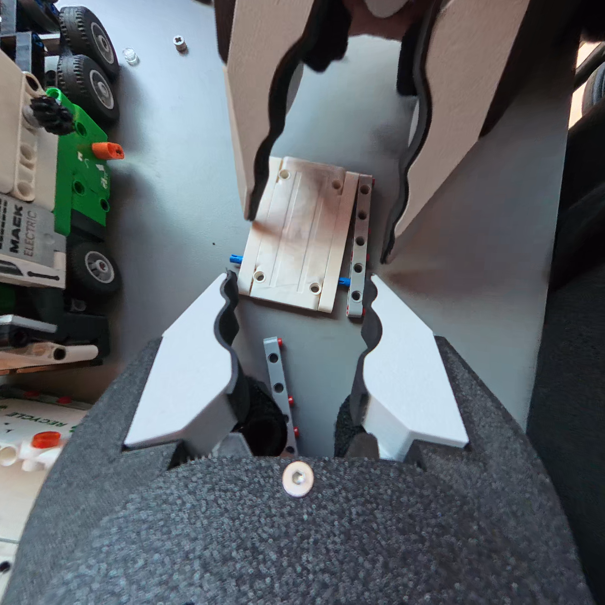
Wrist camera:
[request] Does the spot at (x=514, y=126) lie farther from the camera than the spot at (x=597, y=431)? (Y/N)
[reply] Y
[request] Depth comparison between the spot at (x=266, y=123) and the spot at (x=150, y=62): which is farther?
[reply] the spot at (x=150, y=62)
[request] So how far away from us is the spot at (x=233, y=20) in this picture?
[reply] ~8.6 cm
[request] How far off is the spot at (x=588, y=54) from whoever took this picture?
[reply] ~29.5 cm
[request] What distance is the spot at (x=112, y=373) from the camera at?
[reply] ~14.3 cm
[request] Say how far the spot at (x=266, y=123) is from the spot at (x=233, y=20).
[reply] ~3.0 cm
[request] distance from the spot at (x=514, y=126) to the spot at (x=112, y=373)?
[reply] ~29.2 cm
